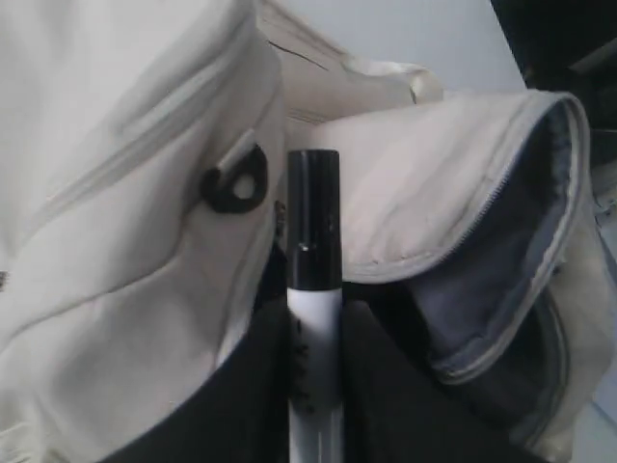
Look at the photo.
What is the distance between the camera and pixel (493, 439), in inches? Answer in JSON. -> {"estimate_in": 2.5}
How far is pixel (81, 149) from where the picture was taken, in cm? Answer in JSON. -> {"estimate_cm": 17.3}
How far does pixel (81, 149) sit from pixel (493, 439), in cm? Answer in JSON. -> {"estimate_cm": 16.1}
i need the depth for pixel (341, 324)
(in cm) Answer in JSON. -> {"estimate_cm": 10.3}
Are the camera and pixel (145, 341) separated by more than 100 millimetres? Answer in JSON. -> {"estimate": true}
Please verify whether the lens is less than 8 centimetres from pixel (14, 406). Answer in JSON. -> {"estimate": false}
